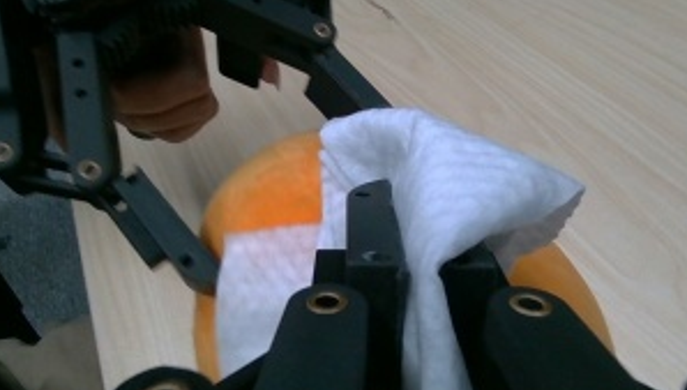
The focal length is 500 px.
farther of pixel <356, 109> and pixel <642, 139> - pixel <642, 139>
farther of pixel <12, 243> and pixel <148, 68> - pixel <12, 243>
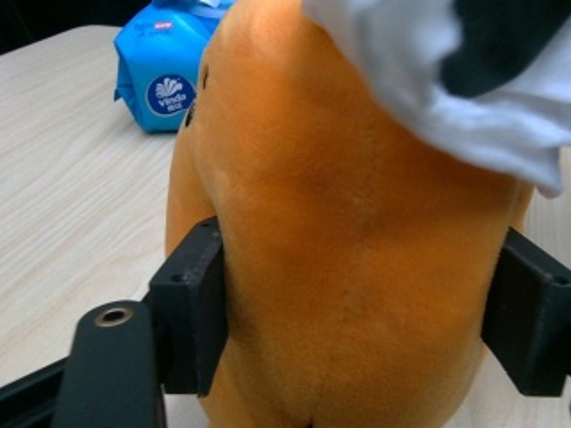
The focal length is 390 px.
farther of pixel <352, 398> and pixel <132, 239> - pixel <132, 239>
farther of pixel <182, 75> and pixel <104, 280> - pixel <182, 75>
